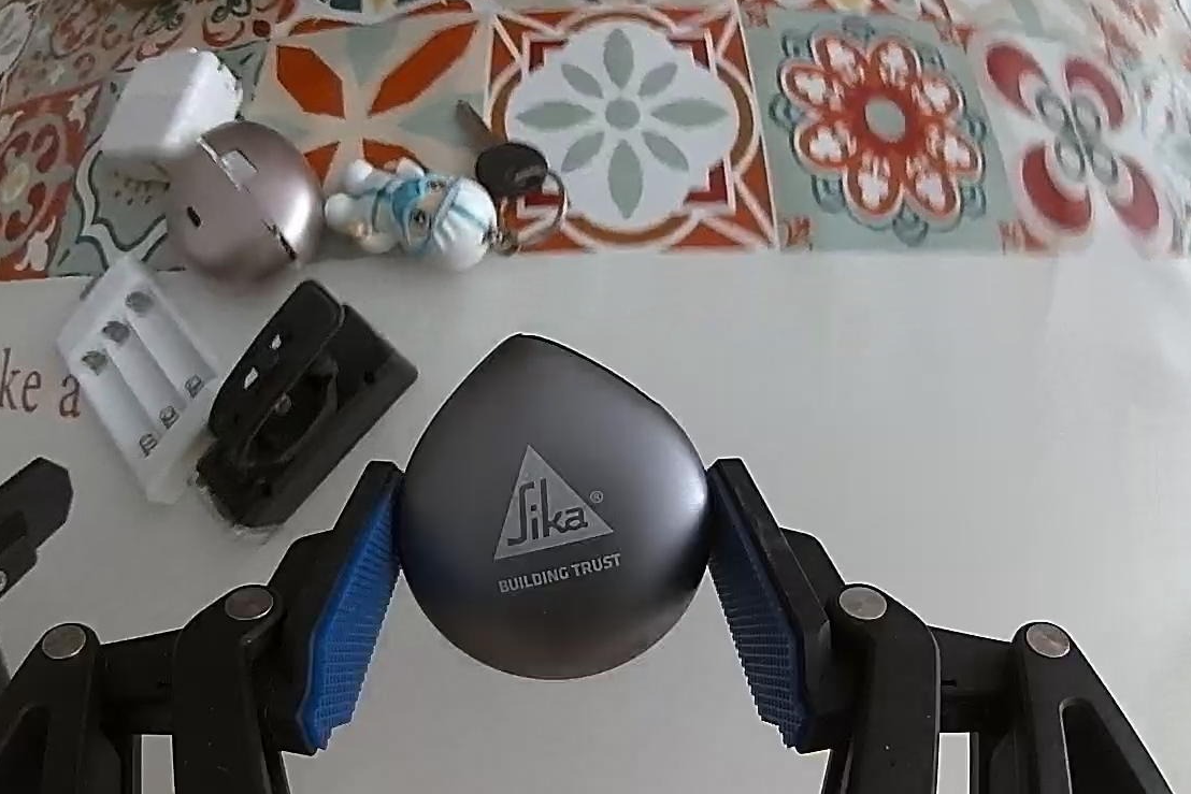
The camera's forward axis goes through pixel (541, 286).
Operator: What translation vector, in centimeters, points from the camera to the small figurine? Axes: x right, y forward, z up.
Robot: (-3.0, 17.2, 2.3)
